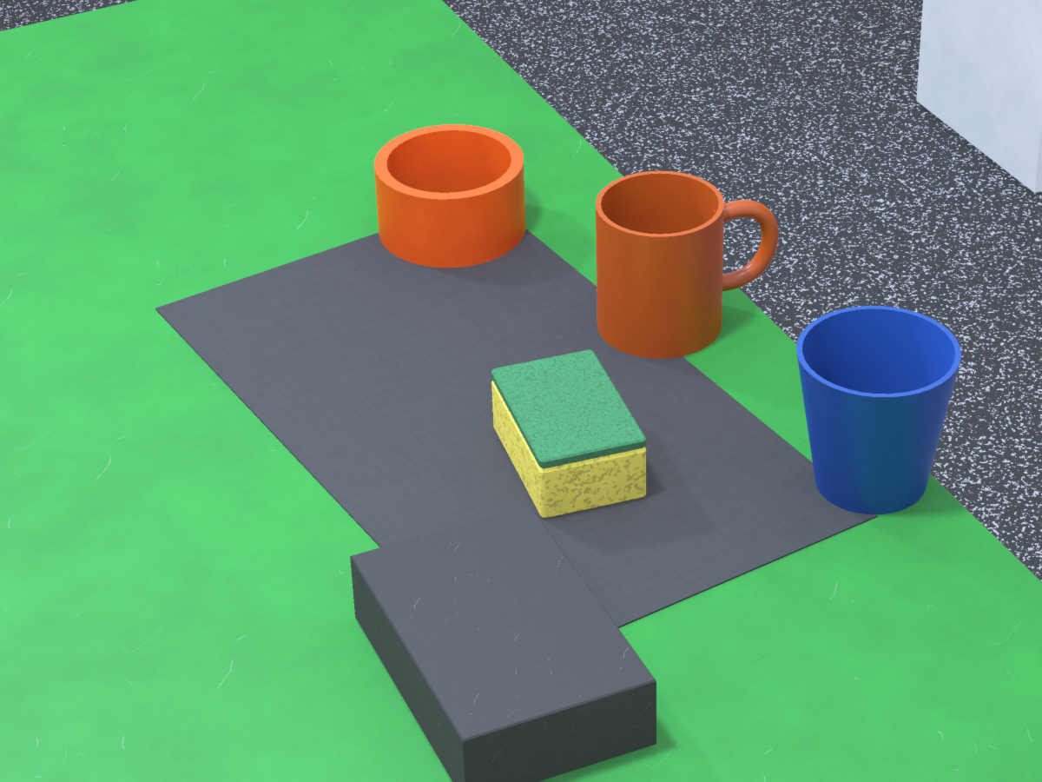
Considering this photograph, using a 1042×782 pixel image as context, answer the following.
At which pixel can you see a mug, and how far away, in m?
[669,272], 1.459 m

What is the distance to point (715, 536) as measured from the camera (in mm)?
1356

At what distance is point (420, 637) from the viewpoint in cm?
123.4

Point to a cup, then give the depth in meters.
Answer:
(869, 429), 1.326 meters

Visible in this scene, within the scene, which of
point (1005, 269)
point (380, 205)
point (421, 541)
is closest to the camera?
point (421, 541)

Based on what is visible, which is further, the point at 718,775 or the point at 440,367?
the point at 440,367

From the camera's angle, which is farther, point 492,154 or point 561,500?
point 492,154

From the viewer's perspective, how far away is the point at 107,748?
123.8cm

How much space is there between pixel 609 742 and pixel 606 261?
0.352 metres

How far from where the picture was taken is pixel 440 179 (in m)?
1.638

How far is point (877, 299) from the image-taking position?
2.764 meters

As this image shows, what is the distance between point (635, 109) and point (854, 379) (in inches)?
69.20

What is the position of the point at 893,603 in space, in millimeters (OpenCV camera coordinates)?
(187, 106, 1309)

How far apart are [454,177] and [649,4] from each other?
1.757m

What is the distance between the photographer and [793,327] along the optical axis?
2726mm

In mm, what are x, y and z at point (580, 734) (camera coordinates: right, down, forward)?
(27, 158, 1203)

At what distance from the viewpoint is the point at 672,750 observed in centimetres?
122.6

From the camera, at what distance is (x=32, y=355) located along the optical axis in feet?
4.971

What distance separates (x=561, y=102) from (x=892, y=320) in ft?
5.894
